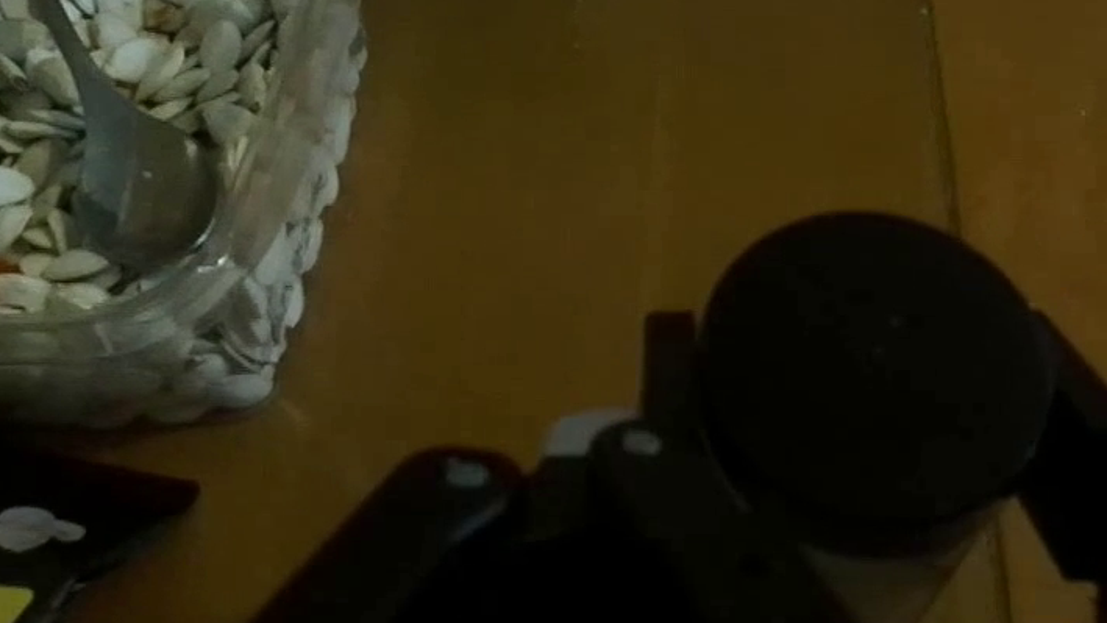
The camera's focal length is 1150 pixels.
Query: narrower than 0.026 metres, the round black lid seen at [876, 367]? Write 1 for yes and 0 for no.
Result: 0
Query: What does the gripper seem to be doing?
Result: Gripping or reaching around a black-lidded container
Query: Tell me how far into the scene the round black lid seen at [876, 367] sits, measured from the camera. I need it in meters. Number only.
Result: 0.135
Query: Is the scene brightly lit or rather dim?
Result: Rather dim
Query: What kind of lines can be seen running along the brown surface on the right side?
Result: Thin dark seams, like plank joints
